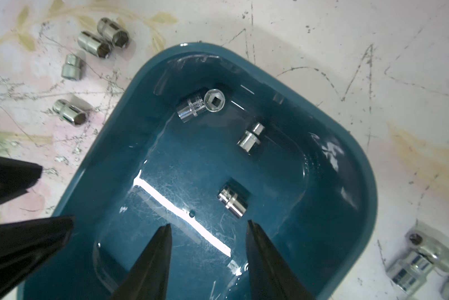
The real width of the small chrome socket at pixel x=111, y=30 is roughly 19 mm.
